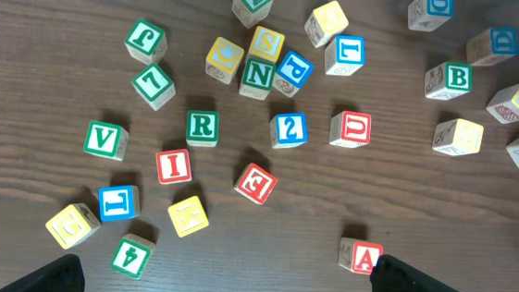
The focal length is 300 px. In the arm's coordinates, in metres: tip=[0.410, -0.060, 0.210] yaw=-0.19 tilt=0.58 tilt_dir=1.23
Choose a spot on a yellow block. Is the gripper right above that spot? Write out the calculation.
Yellow block: at (187, 212)
Spot straight below the gripper: (203, 226)
Offset right in the picture ≈ -0.016 m
Offset up in the picture ≈ 0.014 m
Picture right, in the arm's axes = (cos(yaw), sin(yaw)) = (cos(-0.19), sin(-0.19)) = (0.982, -0.189)
Picture up, in the arm's axes = (-sin(yaw), cos(yaw)) = (0.189, 0.982)
Move = offset right × picture right + offset up × picture up = -0.016 × (0.982, -0.189) + 0.014 × (0.189, 0.982) = (-0.013, 0.017) m
Target = tip + move = (0.410, -0.060) + (-0.013, 0.017) = (0.397, -0.043) m
Length of the move = √((-0.013)² + 0.017²) = 0.021 m
Lined up (within 0.02 m)? 0.021 ≥ 0.02, so no
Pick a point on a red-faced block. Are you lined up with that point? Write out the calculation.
Red-faced block: at (256, 183)
Spot straight below the gripper: (203, 226)
Offset right in the picture ≈ 0.049 m
Offset up in the picture ≈ 0.041 m
Picture right, in the arm's axes = (cos(yaw), sin(yaw)) = (cos(-0.19), sin(-0.19)) = (0.982, -0.189)
Picture up, in the arm's axes = (-sin(yaw), cos(yaw)) = (0.189, 0.982)
Move = offset right × picture right + offset up × picture up = 0.049 × (0.982, -0.189) + 0.041 × (0.189, 0.982) = (0.056, 0.031) m
Target = tip + move = (0.410, -0.060) + (0.056, 0.031) = (0.466, -0.029) m
Length of the move = √(0.056² + 0.031²) = 0.064 m
Lined up (within 0.02 m)? 0.064 ≥ 0.02, so no
